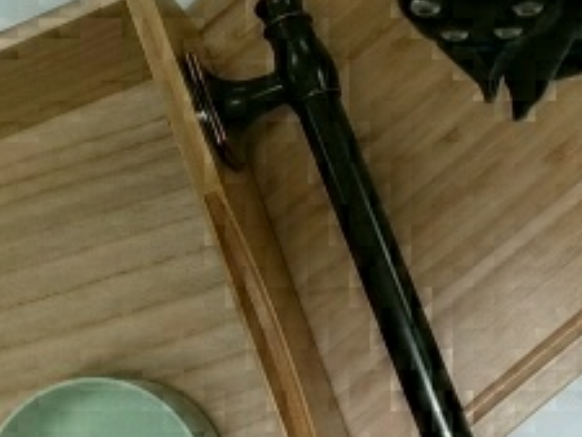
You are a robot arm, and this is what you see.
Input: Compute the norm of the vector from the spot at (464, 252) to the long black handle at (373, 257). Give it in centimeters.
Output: 8.6 cm
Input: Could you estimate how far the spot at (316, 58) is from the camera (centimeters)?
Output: 37.8 cm
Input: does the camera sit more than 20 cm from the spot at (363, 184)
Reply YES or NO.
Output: YES
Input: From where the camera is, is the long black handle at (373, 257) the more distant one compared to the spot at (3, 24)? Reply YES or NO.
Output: NO
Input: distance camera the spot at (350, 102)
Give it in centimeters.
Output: 44.4 cm
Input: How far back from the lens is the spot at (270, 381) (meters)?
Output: 0.333 m
